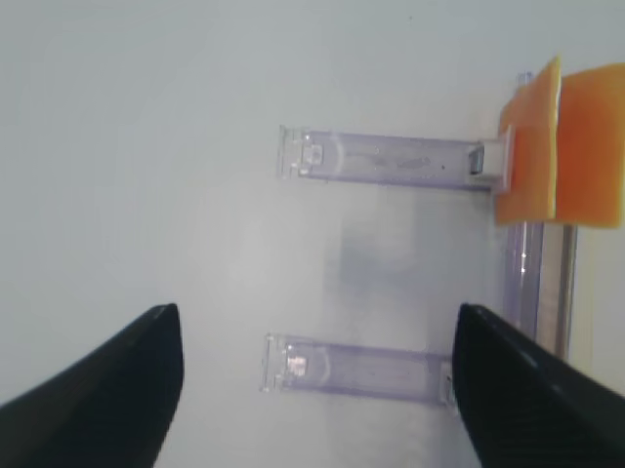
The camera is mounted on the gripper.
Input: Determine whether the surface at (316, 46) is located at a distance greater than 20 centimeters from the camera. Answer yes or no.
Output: yes
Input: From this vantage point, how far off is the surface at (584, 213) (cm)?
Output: approximately 27.0 centimeters
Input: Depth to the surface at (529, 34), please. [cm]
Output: approximately 34.1 centimeters
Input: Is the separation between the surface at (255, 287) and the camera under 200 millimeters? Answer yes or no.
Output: no
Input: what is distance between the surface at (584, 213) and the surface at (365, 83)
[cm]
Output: approximately 16.7 centimeters
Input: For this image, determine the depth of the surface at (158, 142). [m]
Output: approximately 0.355 meters
